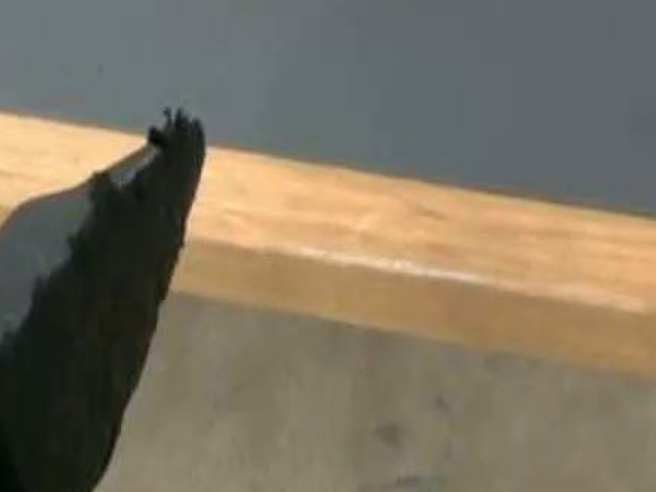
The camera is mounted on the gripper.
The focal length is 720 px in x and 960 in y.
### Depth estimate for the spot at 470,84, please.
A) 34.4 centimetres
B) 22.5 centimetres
B

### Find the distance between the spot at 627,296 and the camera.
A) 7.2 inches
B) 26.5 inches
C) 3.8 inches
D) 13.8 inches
A

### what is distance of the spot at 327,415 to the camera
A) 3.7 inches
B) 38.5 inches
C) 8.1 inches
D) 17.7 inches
B

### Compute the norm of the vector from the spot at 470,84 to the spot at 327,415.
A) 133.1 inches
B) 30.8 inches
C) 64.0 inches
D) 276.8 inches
B

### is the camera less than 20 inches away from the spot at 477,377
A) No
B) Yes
A

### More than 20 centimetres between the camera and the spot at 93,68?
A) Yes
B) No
A

